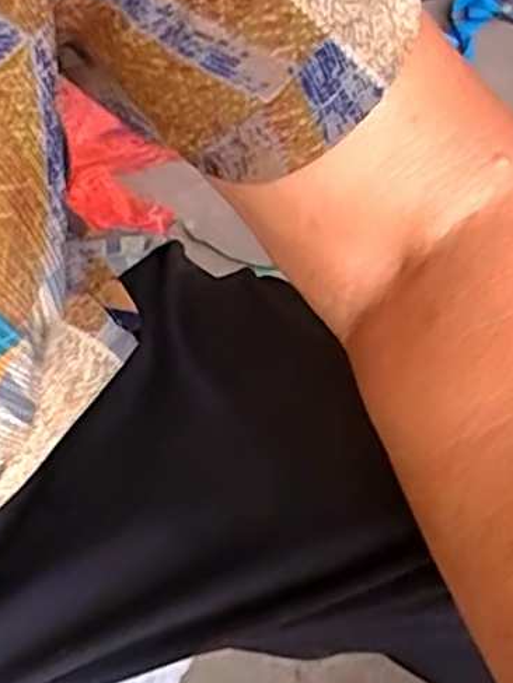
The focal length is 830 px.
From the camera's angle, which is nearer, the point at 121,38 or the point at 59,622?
the point at 121,38

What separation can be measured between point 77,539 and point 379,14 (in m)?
0.219

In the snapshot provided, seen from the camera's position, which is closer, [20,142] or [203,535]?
[20,142]

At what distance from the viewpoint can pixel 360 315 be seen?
22.7 cm

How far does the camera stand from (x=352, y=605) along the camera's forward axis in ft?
0.920

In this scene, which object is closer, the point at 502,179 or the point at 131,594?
the point at 502,179

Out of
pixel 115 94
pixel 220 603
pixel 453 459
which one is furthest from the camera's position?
pixel 220 603

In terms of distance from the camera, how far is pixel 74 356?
32.6 centimetres

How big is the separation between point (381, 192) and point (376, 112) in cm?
1.9

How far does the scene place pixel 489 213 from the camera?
7.68 inches

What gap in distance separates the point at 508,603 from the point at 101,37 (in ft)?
0.511

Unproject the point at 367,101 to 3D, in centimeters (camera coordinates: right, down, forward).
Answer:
(2.6, -5.7, 19.0)

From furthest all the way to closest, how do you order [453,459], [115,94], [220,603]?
1. [220,603]
2. [115,94]
3. [453,459]

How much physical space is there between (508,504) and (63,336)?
0.200 meters

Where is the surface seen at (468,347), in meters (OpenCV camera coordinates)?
(0.048, 0.001, 0.186)

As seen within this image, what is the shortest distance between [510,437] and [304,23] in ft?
0.335

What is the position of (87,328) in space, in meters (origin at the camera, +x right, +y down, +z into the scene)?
(-0.065, -0.006, 0.333)

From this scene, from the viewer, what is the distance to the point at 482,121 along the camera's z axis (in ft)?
0.668

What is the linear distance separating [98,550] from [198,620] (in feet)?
0.157

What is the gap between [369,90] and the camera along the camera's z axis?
0.189 meters

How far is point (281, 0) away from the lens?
0.583 ft

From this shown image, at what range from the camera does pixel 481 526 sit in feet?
0.585

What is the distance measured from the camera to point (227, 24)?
0.179 meters
